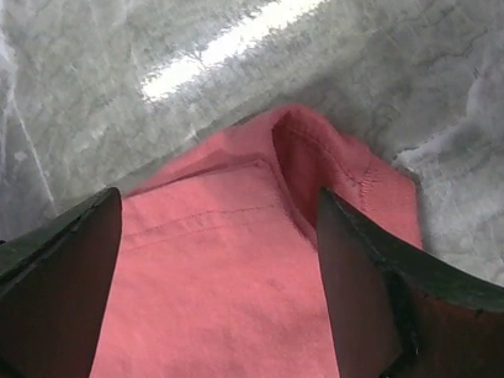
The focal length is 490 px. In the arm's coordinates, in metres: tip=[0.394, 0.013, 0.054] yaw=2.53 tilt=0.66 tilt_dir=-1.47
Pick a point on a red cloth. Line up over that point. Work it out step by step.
Red cloth: pixel (217, 349)
Where the gripper would land: (237, 181)
Gap right in the image ≈ -0.010 m
Gap up in the image ≈ -0.080 m
Image right, in the arm's axes = (cos(yaw), sin(yaw)) = (cos(2.53), sin(2.53)) = (-0.819, 0.574)
Image up, in the arm's axes = (-sin(yaw), cos(yaw)) = (-0.574, -0.819)
Move = gap right × image right + gap up × image up = -0.010 × (-0.819, 0.574) + (-0.080) × (-0.574, -0.819) = (0.054, 0.060) m
Target = tip + move = (0.394, 0.013) + (0.054, 0.060) = (0.448, 0.073) m
Distance to move = √(0.054² + 0.060²) = 0.081 m
Lined up before the move (within 0.02 m)? 0.081 ≥ 0.02, so no
